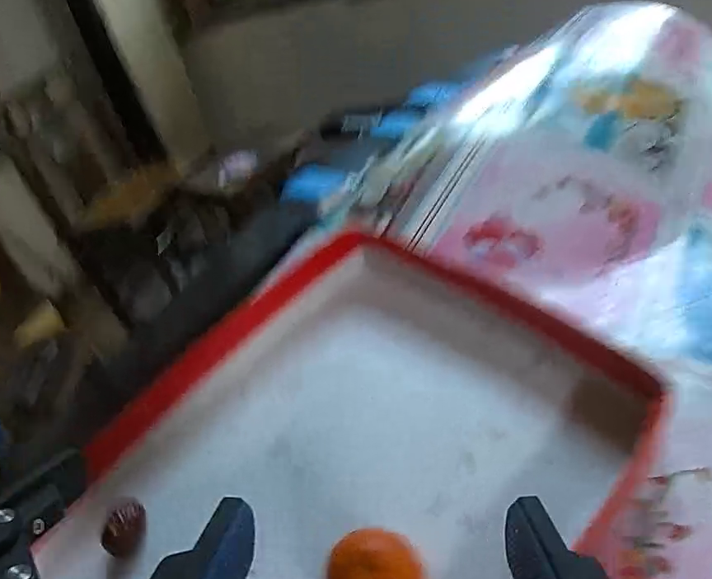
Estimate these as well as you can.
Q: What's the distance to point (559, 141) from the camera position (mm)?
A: Around 339 millimeters
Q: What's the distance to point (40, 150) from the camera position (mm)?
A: Around 1395 millimeters
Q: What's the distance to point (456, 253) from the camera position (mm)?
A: Around 308 millimeters
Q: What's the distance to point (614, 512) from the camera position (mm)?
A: Around 148 millimeters
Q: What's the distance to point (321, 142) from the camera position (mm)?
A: Around 1295 millimeters
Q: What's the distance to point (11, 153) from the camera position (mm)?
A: Around 1311 millimeters
